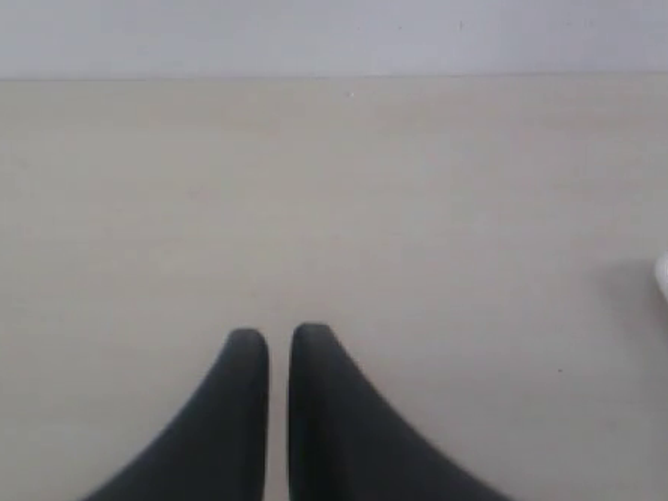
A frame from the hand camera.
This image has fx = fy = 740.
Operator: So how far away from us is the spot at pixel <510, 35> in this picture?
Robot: 66.7 cm.
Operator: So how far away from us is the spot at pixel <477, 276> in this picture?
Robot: 44.6 cm.
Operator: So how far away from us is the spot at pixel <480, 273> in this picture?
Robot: 44.7 cm.
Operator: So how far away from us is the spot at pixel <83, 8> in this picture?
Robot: 64.0 cm.
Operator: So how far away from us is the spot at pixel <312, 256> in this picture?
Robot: 45.7 cm.
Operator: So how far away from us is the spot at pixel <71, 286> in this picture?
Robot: 42.9 cm.
